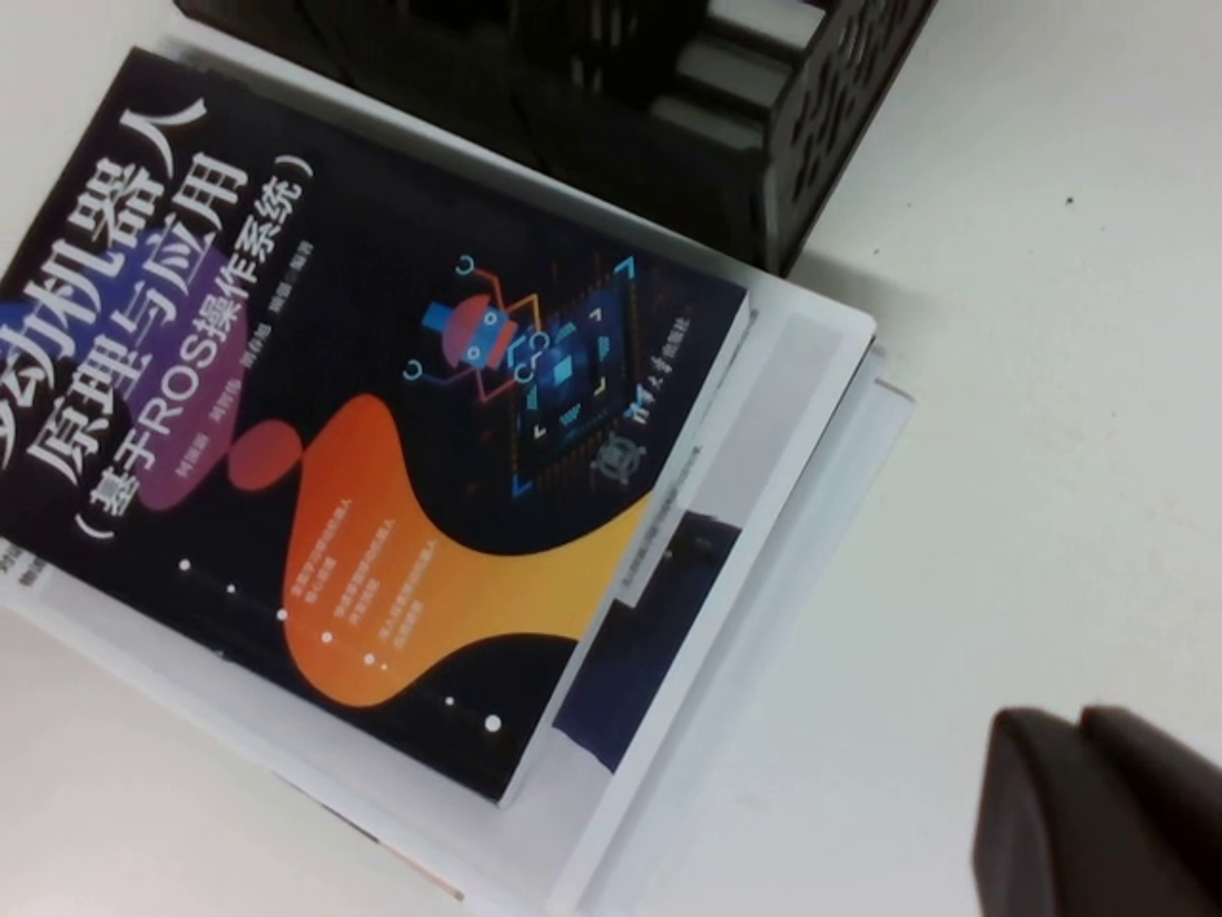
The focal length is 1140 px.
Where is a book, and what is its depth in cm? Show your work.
Position in the image: (346, 411)
Opposite edges: (204, 643), (448, 176)
Apparent span = √((448 - 204)² + (643 - 176)²) = 527 px
True span ≈ 17.5 cm
Depth = focal length · true span / apparent span = 1140 · 17.5 / 527 = 37.9 cm
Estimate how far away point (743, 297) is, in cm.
36.2
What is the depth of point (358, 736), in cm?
35.7
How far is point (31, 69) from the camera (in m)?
0.49
